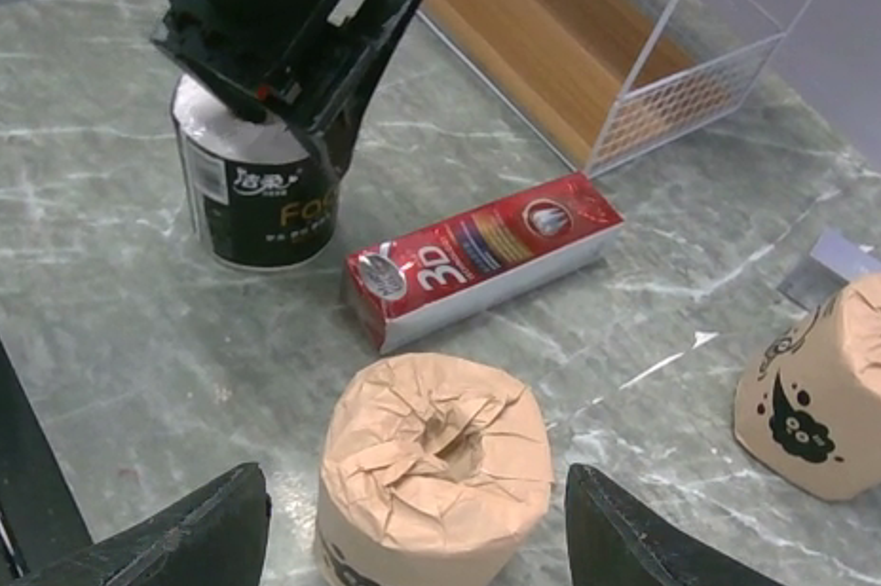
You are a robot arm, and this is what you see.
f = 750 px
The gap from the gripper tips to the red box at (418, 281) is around 0.336 m.
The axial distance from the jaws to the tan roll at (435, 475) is 0.100 m.
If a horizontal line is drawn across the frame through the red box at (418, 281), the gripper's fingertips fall below it.
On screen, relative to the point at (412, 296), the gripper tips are lower.
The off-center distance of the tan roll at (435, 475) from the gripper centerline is 0.003 m to the right.
